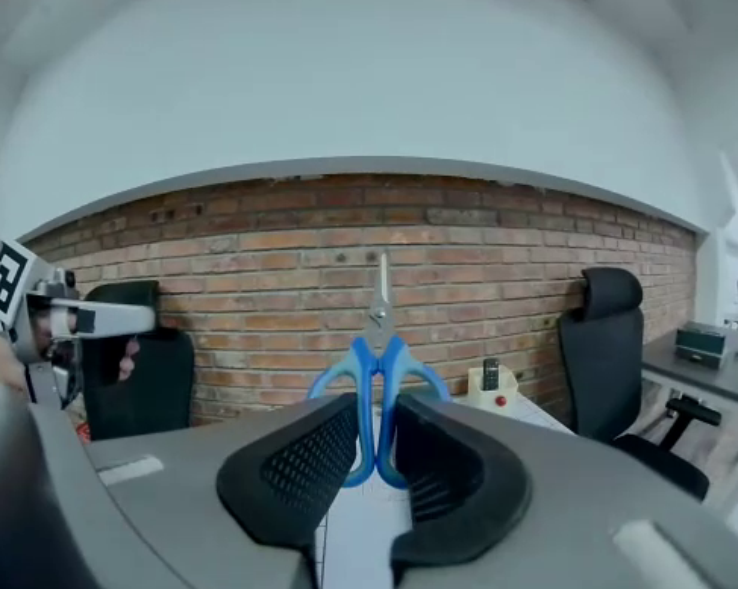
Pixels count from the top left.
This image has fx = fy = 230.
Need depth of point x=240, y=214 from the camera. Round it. 60 cm.
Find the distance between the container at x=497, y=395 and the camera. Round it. 54 cm.
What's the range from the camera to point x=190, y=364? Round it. 55 cm.
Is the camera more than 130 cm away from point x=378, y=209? No.
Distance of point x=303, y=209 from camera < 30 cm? No.
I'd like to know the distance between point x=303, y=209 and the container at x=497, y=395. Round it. 74 cm.
